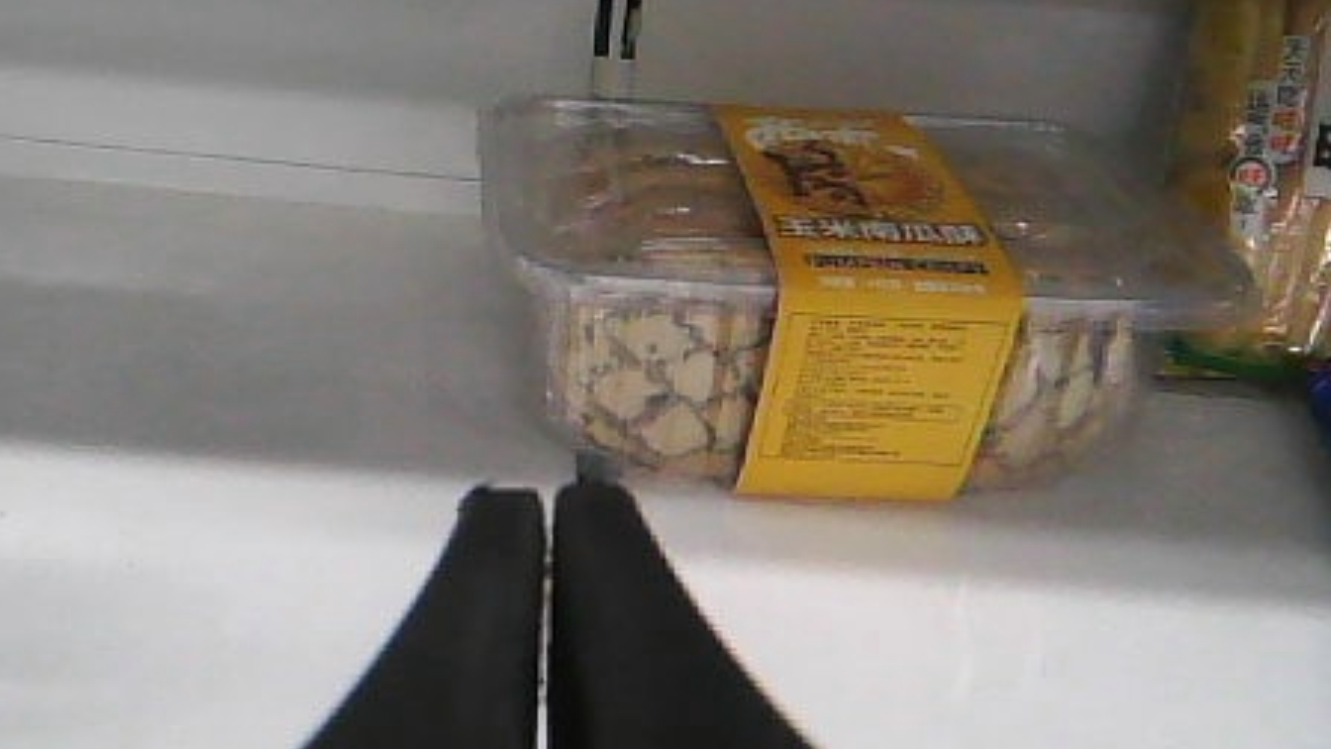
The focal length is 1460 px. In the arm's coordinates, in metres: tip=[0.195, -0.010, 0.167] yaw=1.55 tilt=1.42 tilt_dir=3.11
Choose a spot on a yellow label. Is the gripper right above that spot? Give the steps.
Yellow label: at (898, 289)
Spot straight below the gripper: below the picture
Gap right in the picture ≈ 0.117 m
Gap up in the picture ≈ 0.263 m
Picture right, in the arm's axes = (cos(yaw), sin(yaw)) = (cos(1.55), sin(1.55)) = (0.021, 1.000)
Picture up, in the arm's axes = (-sin(yaw), cos(yaw)) = (-1.000, 0.021)
Move = gap right * picture right + gap up * picture up = 0.117 * (0.021, 1.000) + 0.263 * (-1.000, 0.021) = (-0.261, 0.123) m
New position = tip + move = (0.195, -0.010) + (-0.261, 0.123) = (-0.066, 0.113) m
Length of the move = sqrt((-0.261)^2 + 0.123^2) = 0.289 m
Lined up (within 0.02 m)? 0.289 >= 0.02, so no
